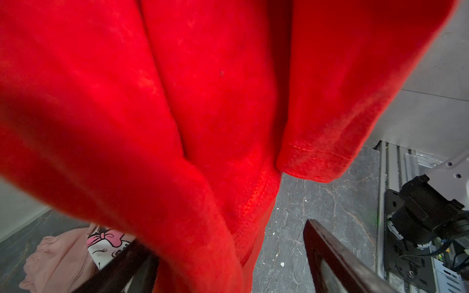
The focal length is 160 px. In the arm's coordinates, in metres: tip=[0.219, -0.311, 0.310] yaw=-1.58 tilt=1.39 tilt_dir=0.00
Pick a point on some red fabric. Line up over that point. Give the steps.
Red fabric: at (203, 101)
Going straight down, the gripper lands: below the image
Gap right in the image ≈ -0.008 m
Gap up in the image ≈ 0.019 m
Image right, in the arm's axes = (cos(yaw), sin(yaw)) = (cos(-1.58), sin(-1.58)) = (-0.009, -1.000)
Image up, in the arm's axes = (-sin(yaw), cos(yaw)) = (1.000, -0.009)
Move = gap right * image right + gap up * image up = -0.008 * (-0.009, -1.000) + 0.019 * (1.000, -0.009) = (0.019, 0.008) m
Goal = tip + move = (0.219, -0.311) + (0.019, 0.008) = (0.238, -0.303) m
Length of the move = sqrt(0.019^2 + 0.008^2) = 0.021 m
Lined up already (within 0.02 m)? 0.021 >= 0.02, so no
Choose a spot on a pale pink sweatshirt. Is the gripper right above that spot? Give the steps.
Pale pink sweatshirt: at (55, 264)
Going straight down, the gripper lands: below the image
Gap right in the image ≈ -0.356 m
Gap up in the image ≈ 0.076 m
Image right, in the arm's axes = (cos(yaw), sin(yaw)) = (cos(-1.58), sin(-1.58)) = (-0.009, -1.000)
Image up, in the arm's axes = (-sin(yaw), cos(yaw)) = (1.000, -0.009)
Move = gap right * image right + gap up * image up = -0.356 * (-0.009, -1.000) + 0.076 * (1.000, -0.009) = (0.079, 0.355) m
Goal = tip + move = (0.219, -0.311) + (0.079, 0.355) = (0.298, 0.044) m
Length of the move = sqrt(0.079^2 + 0.355^2) = 0.364 m
Lined up (within 0.02 m)? 0.364 >= 0.02, so no
